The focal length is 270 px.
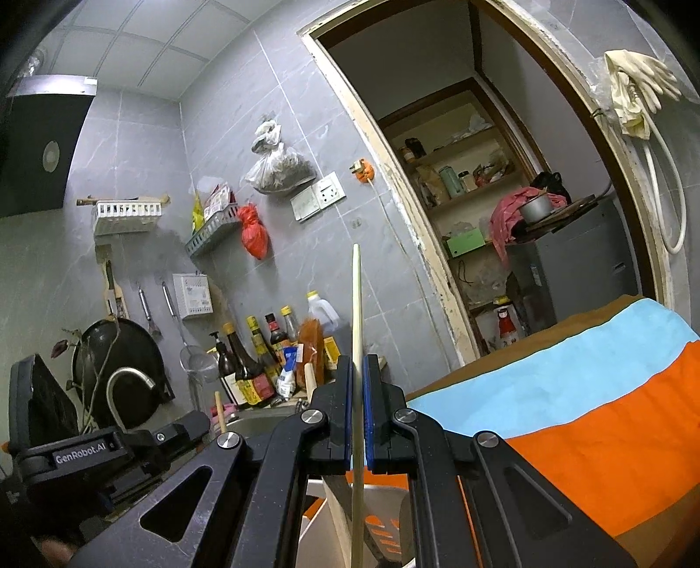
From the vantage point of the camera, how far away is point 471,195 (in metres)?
1.692

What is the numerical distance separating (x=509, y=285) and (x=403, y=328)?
3.580 ft

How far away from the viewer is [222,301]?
92.4 cm

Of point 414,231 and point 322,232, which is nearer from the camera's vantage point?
point 414,231

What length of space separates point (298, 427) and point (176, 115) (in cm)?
161.3

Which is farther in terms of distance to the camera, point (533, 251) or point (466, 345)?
point (533, 251)

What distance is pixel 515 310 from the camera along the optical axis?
1.469 meters

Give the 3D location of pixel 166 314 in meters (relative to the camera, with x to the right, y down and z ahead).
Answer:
(-0.615, 0.067, 0.733)

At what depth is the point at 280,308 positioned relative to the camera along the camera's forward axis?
874mm

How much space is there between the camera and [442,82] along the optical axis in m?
1.492

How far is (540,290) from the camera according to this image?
94.5 cm

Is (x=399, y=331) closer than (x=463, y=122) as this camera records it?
Yes

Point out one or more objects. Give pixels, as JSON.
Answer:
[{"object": "single pale chopstick", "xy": [357, 306]}]

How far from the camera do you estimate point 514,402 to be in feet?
0.860

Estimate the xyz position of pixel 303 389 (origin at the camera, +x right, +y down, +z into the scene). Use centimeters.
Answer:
(-14.1, 27.3, 73.5)

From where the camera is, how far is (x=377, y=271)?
72.5 centimetres

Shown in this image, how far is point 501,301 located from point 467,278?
32.4cm

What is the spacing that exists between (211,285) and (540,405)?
1026 millimetres
